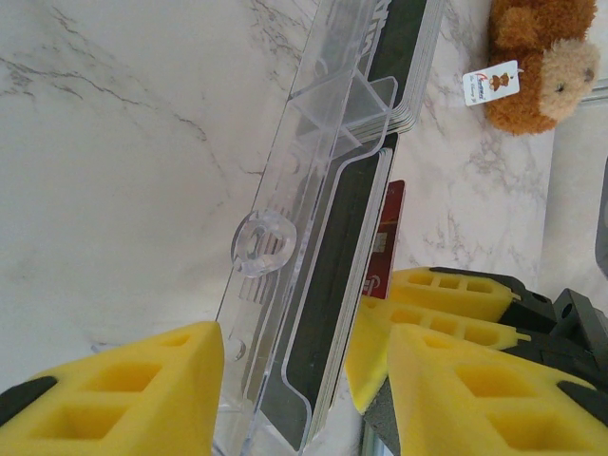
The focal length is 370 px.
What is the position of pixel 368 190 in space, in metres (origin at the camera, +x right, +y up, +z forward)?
(0.018, 0.010, 0.105)

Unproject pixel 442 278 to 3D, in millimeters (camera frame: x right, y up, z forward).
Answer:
(60, -23, 161)

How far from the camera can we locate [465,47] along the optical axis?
378mm

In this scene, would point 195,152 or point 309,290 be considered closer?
point 309,290

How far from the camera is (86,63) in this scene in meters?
0.138

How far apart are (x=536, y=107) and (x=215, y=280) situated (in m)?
0.378

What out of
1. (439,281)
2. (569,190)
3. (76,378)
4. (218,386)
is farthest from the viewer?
(569,190)

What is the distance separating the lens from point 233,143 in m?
0.186

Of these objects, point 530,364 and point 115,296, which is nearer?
point 530,364

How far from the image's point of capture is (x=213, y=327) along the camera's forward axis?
3.38 inches

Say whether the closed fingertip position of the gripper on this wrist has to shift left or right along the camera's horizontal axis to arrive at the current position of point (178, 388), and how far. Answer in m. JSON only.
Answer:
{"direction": "left", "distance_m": 0.023}

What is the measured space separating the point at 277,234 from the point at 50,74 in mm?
100

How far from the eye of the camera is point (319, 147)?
0.110m

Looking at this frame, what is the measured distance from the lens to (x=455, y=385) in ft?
0.203

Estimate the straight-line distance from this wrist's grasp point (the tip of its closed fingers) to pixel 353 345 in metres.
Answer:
0.045

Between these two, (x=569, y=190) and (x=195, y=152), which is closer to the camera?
(x=195, y=152)

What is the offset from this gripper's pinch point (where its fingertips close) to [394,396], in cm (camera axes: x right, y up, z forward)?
(2.1, -1.1, -0.6)

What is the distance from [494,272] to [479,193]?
12.3cm

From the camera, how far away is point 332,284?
0.106 meters

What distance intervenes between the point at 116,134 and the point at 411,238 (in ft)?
0.812

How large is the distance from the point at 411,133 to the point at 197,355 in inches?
11.11

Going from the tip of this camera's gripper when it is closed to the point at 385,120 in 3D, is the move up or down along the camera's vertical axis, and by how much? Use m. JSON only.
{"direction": "up", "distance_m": 0.060}

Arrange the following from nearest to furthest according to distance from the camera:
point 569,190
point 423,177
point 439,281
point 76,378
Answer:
point 76,378
point 439,281
point 423,177
point 569,190

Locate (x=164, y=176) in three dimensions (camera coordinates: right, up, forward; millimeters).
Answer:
(-60, 22, 162)

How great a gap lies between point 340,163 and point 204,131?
0.090 m

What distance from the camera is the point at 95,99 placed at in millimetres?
141

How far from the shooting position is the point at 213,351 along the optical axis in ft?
0.278
